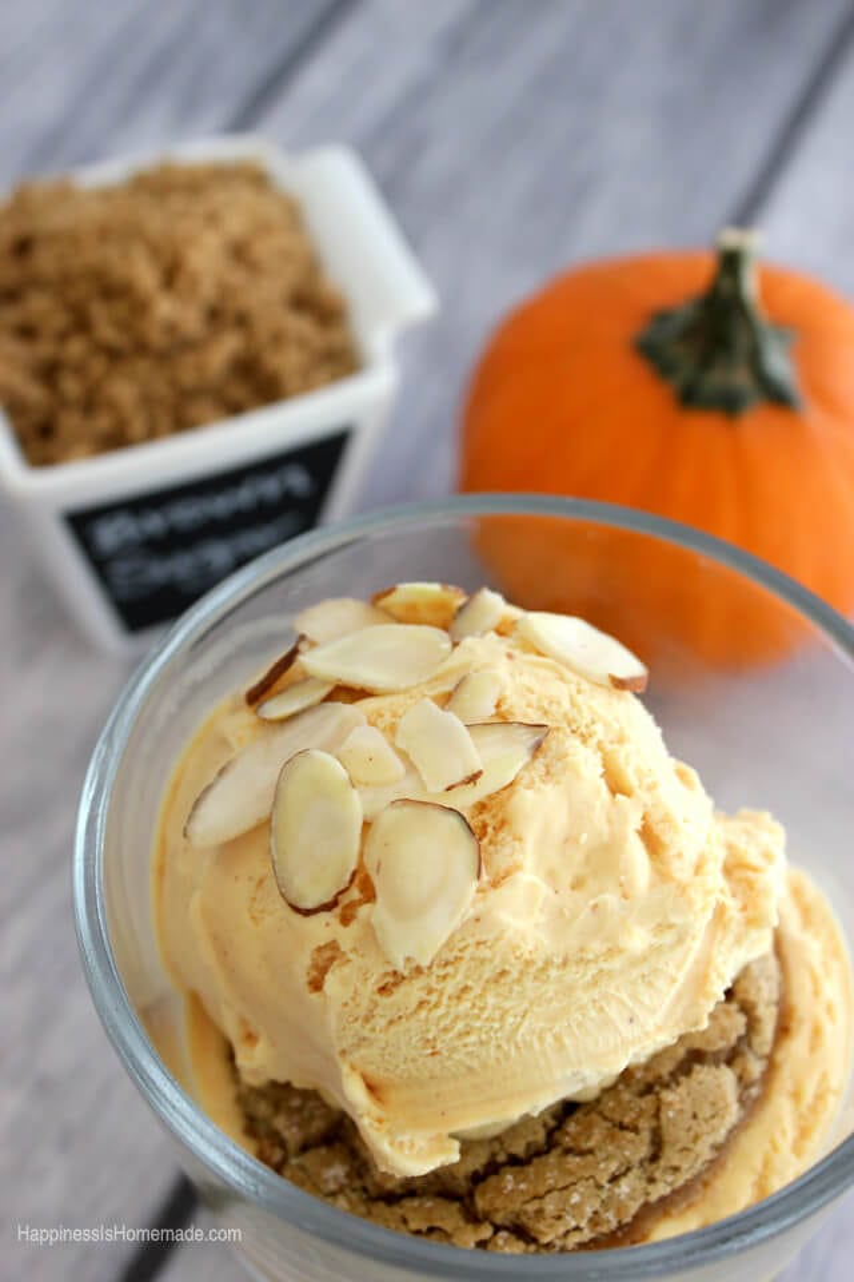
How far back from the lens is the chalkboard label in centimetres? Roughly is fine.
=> The chalkboard label sits about 32 cm away.
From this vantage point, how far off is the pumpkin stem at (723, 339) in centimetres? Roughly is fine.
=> The camera is 30 cm from the pumpkin stem at (723, 339).
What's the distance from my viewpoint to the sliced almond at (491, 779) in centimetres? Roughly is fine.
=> About 20 cm from the camera.
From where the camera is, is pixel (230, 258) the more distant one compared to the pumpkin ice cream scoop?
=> yes
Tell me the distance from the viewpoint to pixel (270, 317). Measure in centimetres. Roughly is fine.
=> The camera is 32 cm from pixel (270, 317).
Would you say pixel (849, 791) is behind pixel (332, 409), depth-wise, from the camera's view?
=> no
